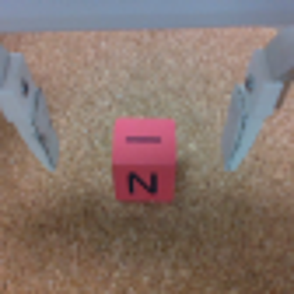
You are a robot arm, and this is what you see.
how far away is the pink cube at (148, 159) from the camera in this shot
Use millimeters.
181 millimeters
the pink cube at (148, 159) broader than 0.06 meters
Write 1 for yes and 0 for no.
0
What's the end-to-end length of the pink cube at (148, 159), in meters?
0.045 meters
